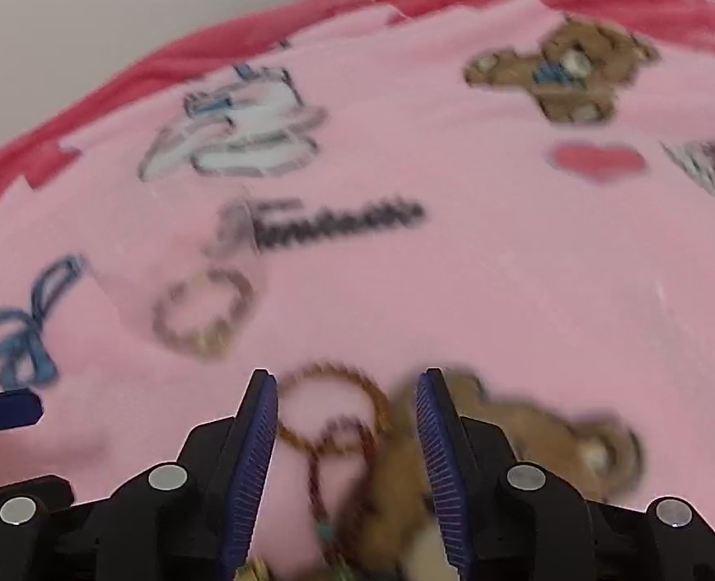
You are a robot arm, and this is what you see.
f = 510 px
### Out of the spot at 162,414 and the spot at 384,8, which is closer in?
The spot at 162,414 is closer.

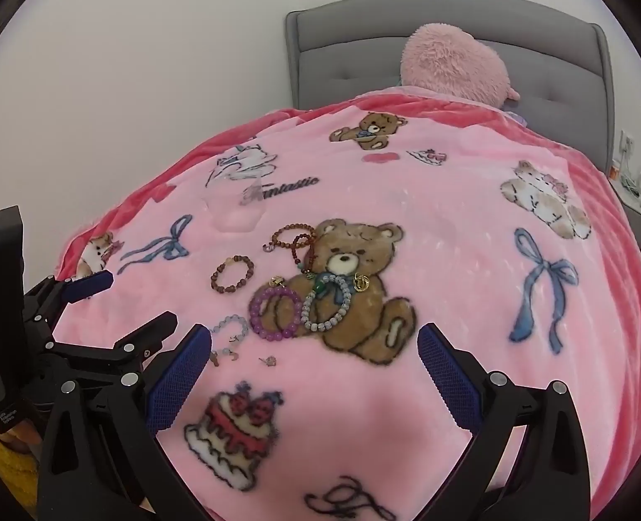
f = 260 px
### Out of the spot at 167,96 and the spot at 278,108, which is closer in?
The spot at 167,96 is closer.

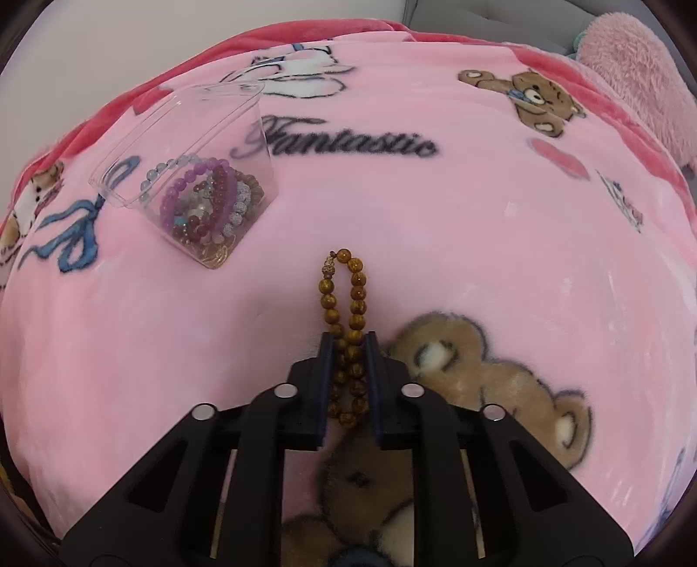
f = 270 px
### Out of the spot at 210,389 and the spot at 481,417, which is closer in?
The spot at 481,417 is closer.

